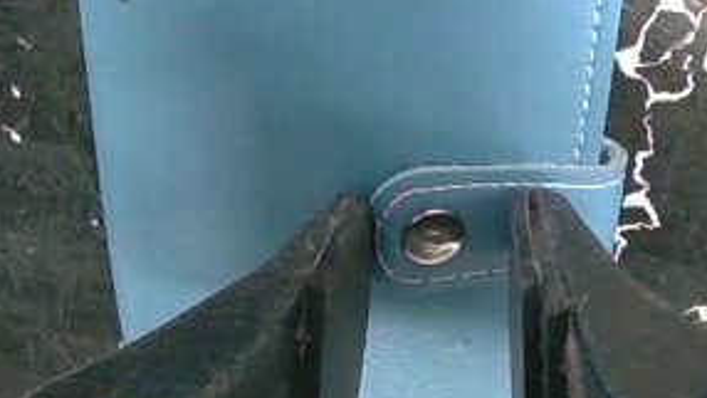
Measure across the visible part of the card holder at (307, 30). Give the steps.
True size: about 7.9 cm
Edges: (96, 151), (623, 162)
Size in pixels = sqrt((623 - 96)^2 + (162 - 151)^2) = 527 px
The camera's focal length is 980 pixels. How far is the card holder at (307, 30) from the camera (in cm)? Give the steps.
Distance = focal length * true size / size in pixels = 980 * 7.9 / 527 = 14.7 cm
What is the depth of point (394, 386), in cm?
16.3
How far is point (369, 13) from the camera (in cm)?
13.3
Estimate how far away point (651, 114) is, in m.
0.161
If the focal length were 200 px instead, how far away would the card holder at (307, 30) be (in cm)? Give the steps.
Distance = focal length * true size / size in pixels = 200 * 7.9 / 527 = 3.0 cm
